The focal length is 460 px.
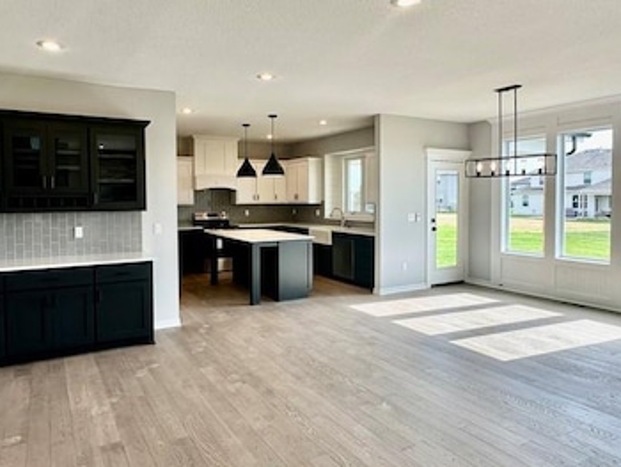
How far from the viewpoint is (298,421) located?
10.1ft

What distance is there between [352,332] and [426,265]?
2.89m

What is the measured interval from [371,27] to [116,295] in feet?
10.9

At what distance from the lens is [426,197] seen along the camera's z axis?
7353 mm

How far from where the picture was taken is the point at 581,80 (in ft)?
16.0

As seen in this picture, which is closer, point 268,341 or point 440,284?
point 268,341

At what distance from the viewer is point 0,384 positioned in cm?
366

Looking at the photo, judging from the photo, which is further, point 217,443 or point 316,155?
point 316,155

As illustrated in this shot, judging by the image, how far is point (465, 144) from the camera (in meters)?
7.77

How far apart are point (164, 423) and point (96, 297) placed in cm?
179

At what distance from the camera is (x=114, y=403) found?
333cm

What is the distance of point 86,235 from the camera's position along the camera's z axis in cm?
476

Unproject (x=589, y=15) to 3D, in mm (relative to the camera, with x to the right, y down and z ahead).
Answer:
(1881, -1482, 3083)

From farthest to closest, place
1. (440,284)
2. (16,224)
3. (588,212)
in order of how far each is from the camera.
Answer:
(440,284)
(588,212)
(16,224)

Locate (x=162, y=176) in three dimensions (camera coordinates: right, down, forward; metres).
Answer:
(-1.65, -0.64, 5.04)

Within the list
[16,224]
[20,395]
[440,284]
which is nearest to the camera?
[20,395]

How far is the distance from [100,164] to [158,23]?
77.2 inches

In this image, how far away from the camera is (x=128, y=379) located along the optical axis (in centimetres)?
378

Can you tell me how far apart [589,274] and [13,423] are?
6516 mm

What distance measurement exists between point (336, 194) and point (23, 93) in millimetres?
5968

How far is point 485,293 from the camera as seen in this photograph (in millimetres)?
7092

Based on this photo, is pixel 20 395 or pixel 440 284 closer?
pixel 20 395

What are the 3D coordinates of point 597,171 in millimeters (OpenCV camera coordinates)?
(3728, -830, 6059)
